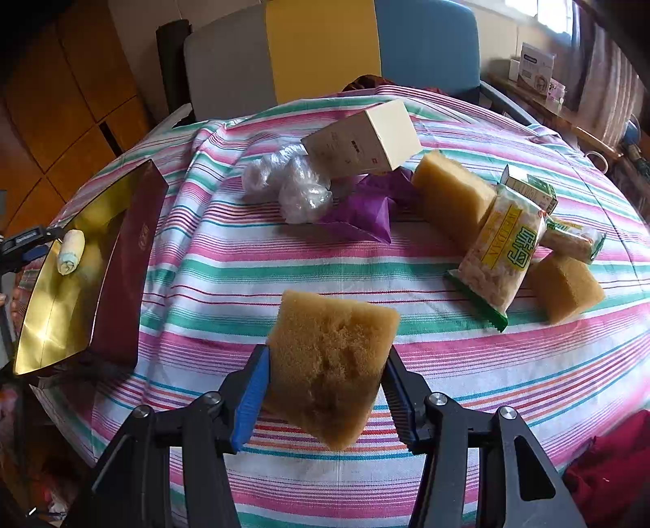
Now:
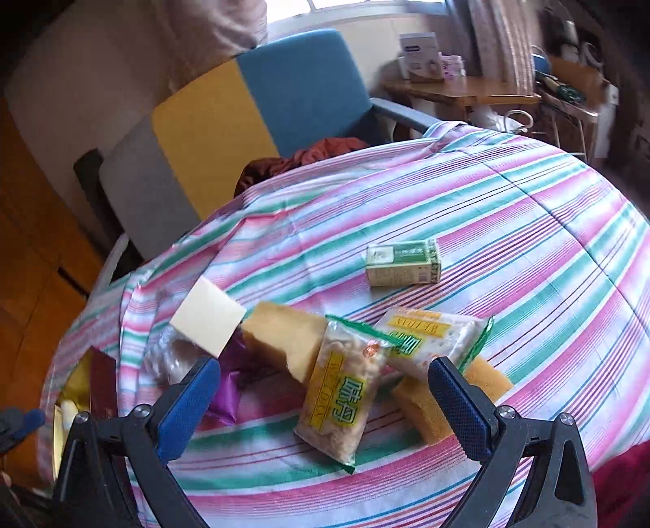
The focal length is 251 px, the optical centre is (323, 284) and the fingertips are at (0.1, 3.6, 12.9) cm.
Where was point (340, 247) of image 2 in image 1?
[472, 160]
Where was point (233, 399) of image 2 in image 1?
[388, 225]
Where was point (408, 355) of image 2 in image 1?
[561, 233]
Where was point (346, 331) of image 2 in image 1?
[518, 196]
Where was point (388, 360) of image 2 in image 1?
[545, 232]
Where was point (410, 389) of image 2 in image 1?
[559, 259]
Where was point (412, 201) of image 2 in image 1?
[525, 160]
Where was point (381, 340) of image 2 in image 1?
[544, 213]
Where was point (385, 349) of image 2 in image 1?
[547, 221]
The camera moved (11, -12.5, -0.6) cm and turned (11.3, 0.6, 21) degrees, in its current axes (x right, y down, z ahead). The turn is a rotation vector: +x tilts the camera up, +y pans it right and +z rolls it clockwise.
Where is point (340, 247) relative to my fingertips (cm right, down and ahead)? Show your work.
Match in image 1: (472, 160)
Lens distortion: too large to triangulate
Depth by eye: about 29.3 cm
Right of the camera = (x - centre x) * depth / focal length = (340 - 323) * 29.3 / 251 = 2.0 cm
Down from the camera = (y - centre y) * depth / focal length = (247 - 284) * 29.3 / 251 = -4.3 cm
From the fingertips = (right, down, depth) - fingertips = (2.0, -4.3, 29.3) - (0.1, 3.6, 12.9) = (1.9, -7.9, 16.4) cm
Between the fingers? no
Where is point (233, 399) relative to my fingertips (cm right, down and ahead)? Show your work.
Match in image 1: (388, 225)
Lens distortion: too large to triangulate
Depth by eye: about 19.5 cm
Right of the camera: about -7.9 cm
Down from the camera: about 10.2 cm
From the fingertips = (right, down, depth) - fingertips = (-7.9, 10.2, 19.5) - (0.1, 3.6, 12.9) = (-8.0, 6.6, 6.6) cm
Between the fingers? no
